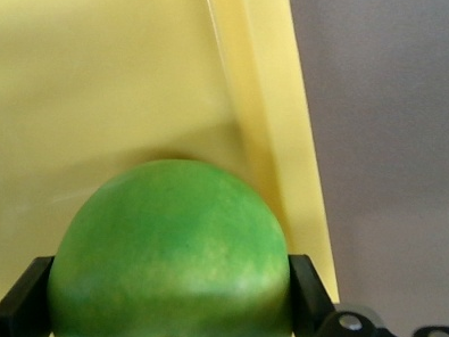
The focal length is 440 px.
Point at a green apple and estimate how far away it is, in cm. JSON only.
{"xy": [169, 281], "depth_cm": 11.6}
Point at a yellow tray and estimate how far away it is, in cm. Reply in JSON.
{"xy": [43, 40], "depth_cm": 16.2}
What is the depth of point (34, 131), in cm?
17.7
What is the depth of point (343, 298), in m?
0.21
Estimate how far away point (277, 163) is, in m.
0.15
